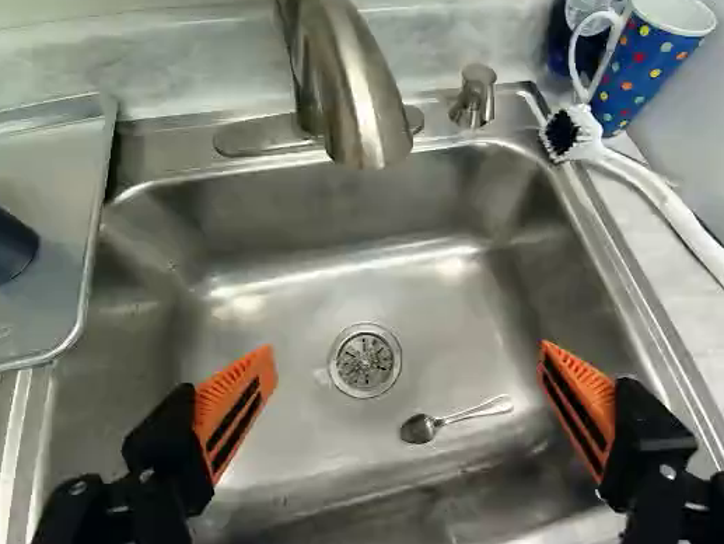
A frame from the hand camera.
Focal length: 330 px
Q1. What is the depth value of pixel (518, 300)?
A. 19.7 inches
B. 37.9 inches
A1. A

Q2. Taking 27 inches as the threshold, is the sink at (475, 303) beyond it from the camera?
A. No
B. Yes
A2. A

Q3. Report the depth value at the drain at (364, 359).
A. 20.5 inches
B. 11.0 inches
C. 38.1 inches
D. 5.9 inches
A3. A

Q4. Find the depth of the tray at (53, 306).
A. 19.8 inches
B. 8.8 inches
C. 13.2 inches
D. 5.9 inches
A4. C

